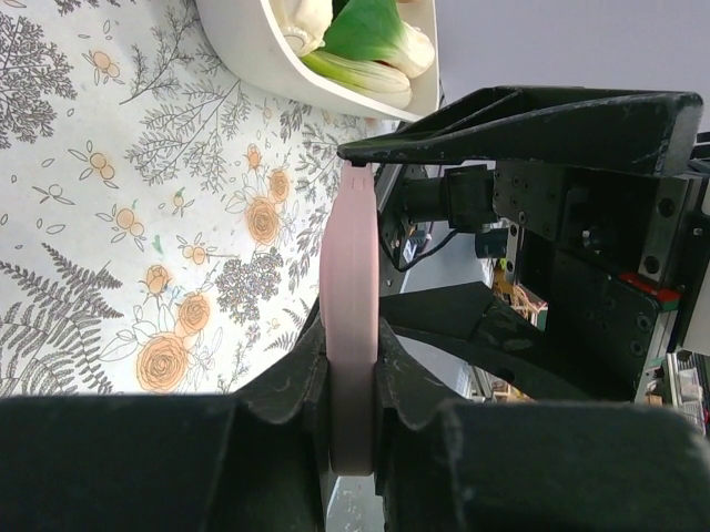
I want to know how far the point at x=205, y=100 is from the camera. (in inches)
It's 12.8 inches away.
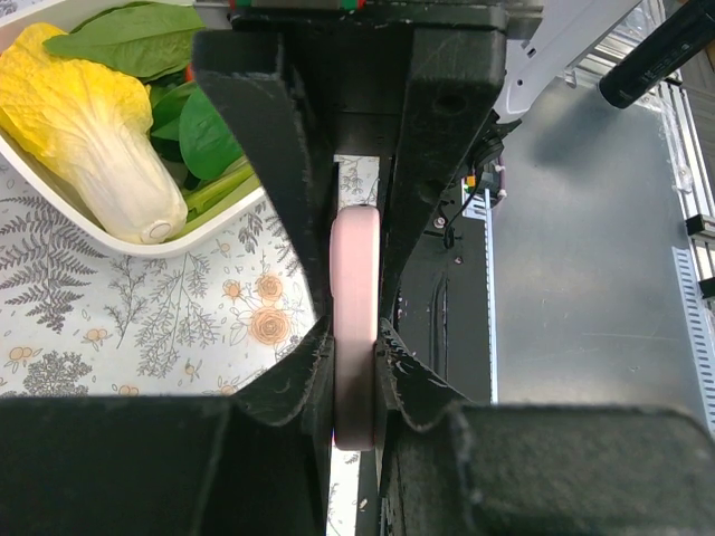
I want to know how far the point at x=607, y=514 is from the camera. (in inches)
It's 1.1 inches away.
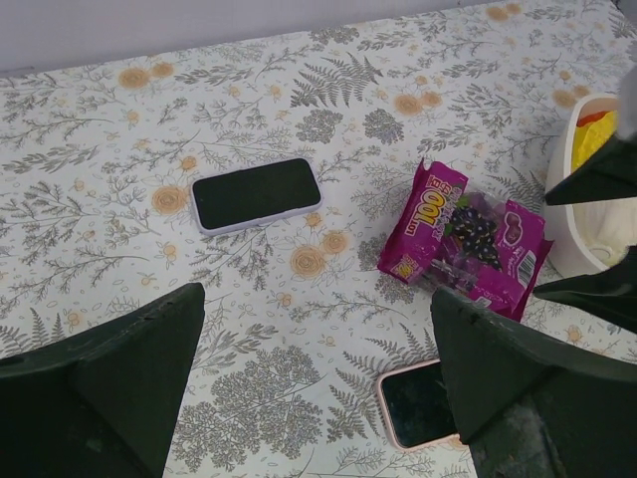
I want to know how far the point at x=464, y=329 is from the camera. (in inches)
It's 4.5 inches away.
